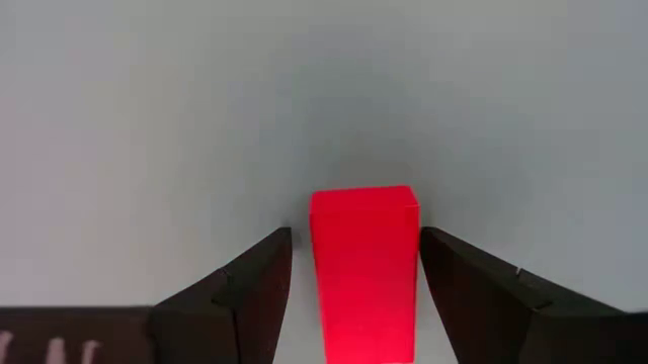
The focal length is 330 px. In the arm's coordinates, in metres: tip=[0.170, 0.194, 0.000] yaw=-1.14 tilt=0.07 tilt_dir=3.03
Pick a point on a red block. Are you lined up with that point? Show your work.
Red block: at (361, 273)
Spot straight below the gripper: (357, 238)
Gap right in the picture ≈ 0.002 m
Gap up in the picture ≈ -0.005 m
Picture right, in the arm's axes = (cos(yaw), sin(yaw)) = (cos(-1.14), sin(-1.14)) = (0.418, -0.909)
Picture up, in the arm's axes = (-sin(yaw), cos(yaw)) = (0.909, 0.418)
Move = gap right × picture right + gap up × picture up = 0.002 × (0.418, -0.909) + (-0.005) × (0.909, 0.418) = (-0.004, -0.004) m
Target = tip + move = (0.170, 0.194) + (-0.004, -0.004) = (0.166, 0.190) m
Distance to move = √((-0.004)² + (-0.004)²) = 0.006 m
Lined up (within 0.02 m)? 0.006 < 0.02, so yes
